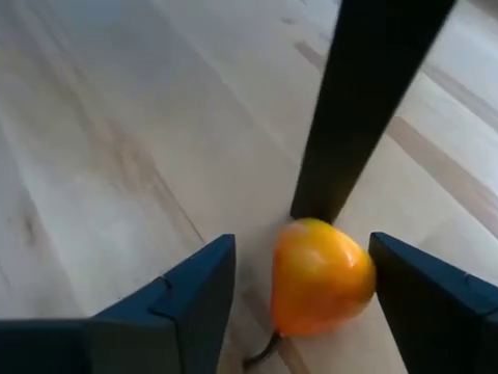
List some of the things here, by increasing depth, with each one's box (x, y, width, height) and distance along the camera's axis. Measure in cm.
1. black furniture leg: [290, 0, 165, 222], 5.4 cm
2. orange pepper: [271, 218, 105, 119], 8.9 cm

